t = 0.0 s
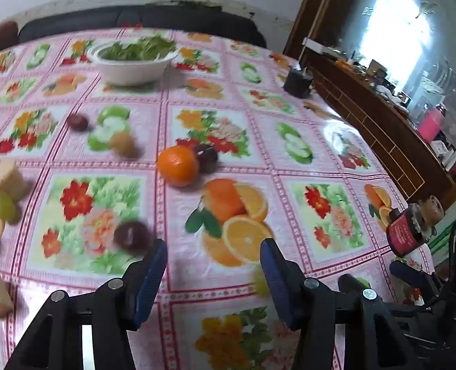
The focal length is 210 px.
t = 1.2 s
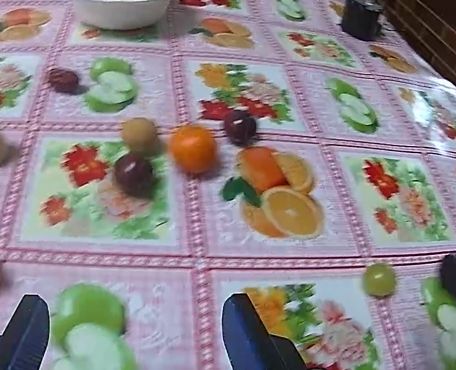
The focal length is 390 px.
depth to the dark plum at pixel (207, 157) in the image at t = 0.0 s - 207 millimeters
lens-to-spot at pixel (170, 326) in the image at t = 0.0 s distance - 109 millimeters
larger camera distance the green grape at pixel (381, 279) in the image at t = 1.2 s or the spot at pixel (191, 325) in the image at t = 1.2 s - the green grape at pixel (381, 279) in the image at t = 1.2 s
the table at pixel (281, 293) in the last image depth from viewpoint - 232 millimeters
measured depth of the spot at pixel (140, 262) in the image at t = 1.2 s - 224 millimeters
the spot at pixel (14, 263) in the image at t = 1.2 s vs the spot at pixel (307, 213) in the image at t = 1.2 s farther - the spot at pixel (307, 213) in the image at t = 1.2 s
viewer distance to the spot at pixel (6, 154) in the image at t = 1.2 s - 256 millimeters
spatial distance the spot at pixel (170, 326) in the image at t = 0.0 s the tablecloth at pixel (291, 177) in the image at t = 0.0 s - 189 millimeters
